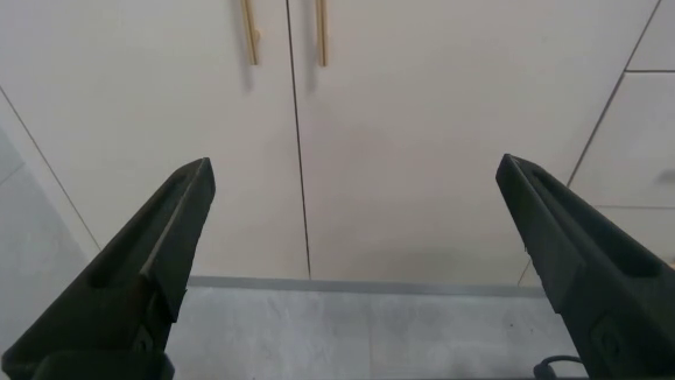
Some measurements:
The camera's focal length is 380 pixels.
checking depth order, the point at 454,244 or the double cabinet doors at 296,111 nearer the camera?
The double cabinet doors at 296,111.

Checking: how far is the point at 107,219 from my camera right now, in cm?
70.4 centimetres.

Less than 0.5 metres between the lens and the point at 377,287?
No.

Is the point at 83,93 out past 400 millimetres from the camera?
Yes.

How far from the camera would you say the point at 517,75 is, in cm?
47.7 centimetres.

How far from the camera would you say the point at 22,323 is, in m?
0.600 metres.

